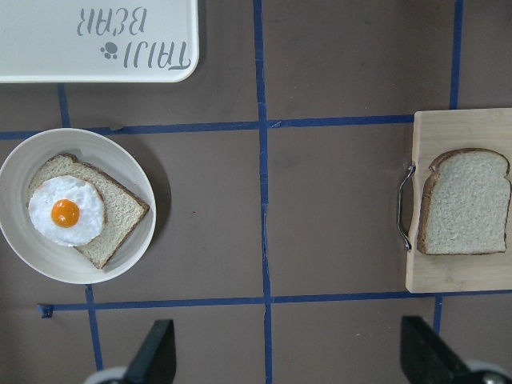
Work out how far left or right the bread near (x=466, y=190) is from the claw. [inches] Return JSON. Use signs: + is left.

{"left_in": -10}

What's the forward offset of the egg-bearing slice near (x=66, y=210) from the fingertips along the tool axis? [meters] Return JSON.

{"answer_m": 0.30}

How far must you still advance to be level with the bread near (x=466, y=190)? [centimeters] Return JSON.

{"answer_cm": 30}

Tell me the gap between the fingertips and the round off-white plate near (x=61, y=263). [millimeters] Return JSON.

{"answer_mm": 424}

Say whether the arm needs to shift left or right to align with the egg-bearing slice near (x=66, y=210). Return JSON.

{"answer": "left"}

